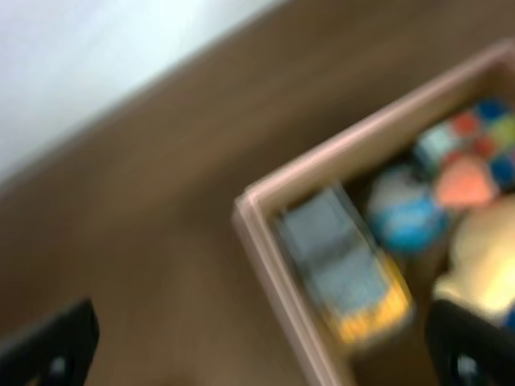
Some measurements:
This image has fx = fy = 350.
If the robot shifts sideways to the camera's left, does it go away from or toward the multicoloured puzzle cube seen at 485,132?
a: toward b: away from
b: away from
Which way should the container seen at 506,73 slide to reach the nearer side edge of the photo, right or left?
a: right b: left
a: right
